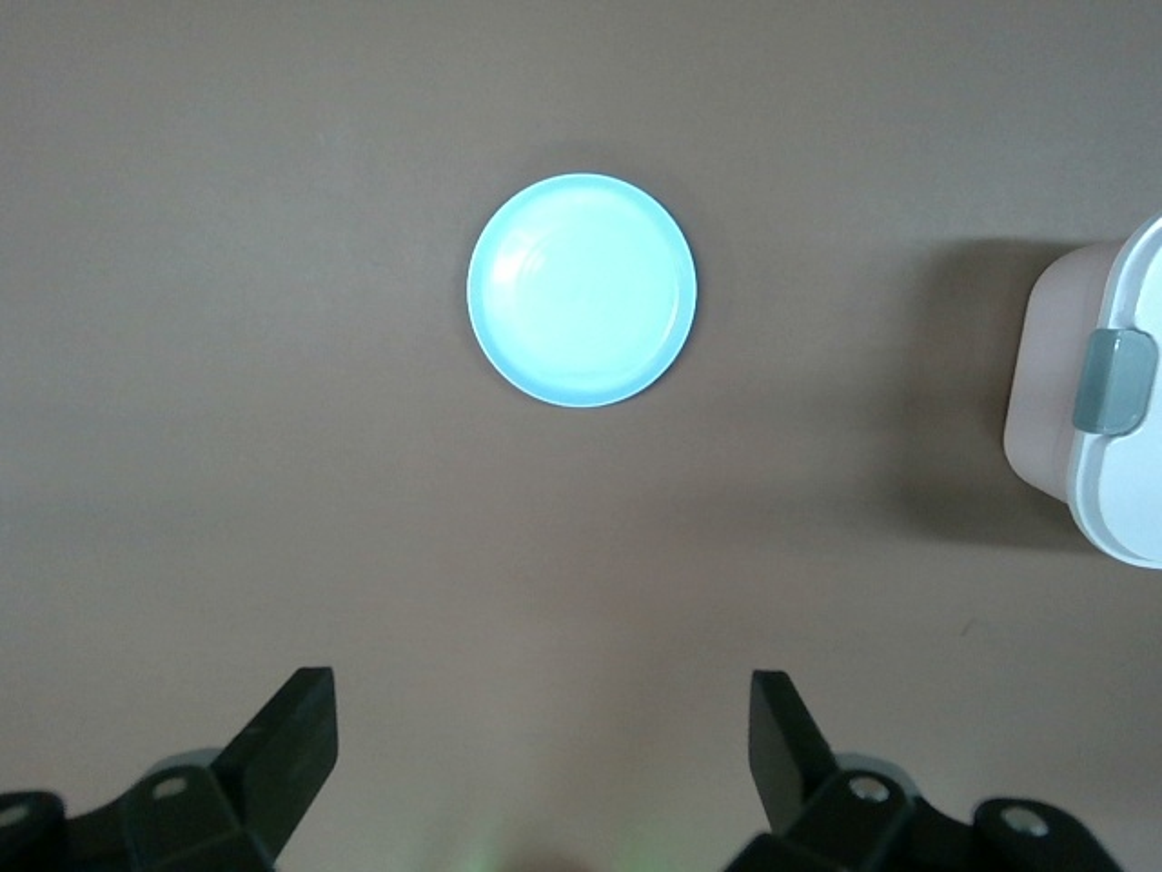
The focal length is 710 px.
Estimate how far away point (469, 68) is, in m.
0.558
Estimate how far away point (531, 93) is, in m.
0.560
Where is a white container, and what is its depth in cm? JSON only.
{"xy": [1083, 427], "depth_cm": 44.3}
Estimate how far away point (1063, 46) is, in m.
0.540
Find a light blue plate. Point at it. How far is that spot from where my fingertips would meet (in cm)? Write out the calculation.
Where the fingertips would meet: at (542, 710), depth ≈ 16.4 cm
Light blue plate: at (583, 286), depth ≈ 57.8 cm
Forward = object depth - fingertip depth = 57.8 - 16.4 = 41.4 cm
Right of the fingertips ≈ 0.8 cm
Down from the fingertips ≈ -19.2 cm
Total distance = √(forward² + right² + down²) = √(41.4² + 0.8² + (-19.2)²) = 45.6 cm
